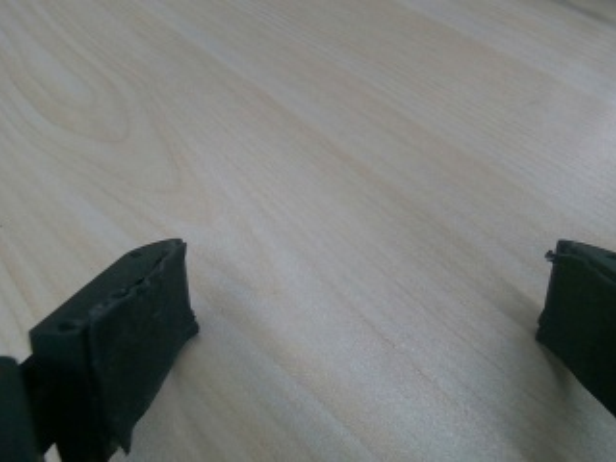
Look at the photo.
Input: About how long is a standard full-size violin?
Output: A full-size violin is about 60 centimetres long.
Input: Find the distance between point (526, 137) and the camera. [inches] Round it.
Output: 5 in
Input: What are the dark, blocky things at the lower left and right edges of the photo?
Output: They are the fingers of the gripper the camera is mounted on.
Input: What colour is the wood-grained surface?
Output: Pale beige
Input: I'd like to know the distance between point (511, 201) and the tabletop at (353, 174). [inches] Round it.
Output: 2 in
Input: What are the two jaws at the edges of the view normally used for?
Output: Gripping and holding objects
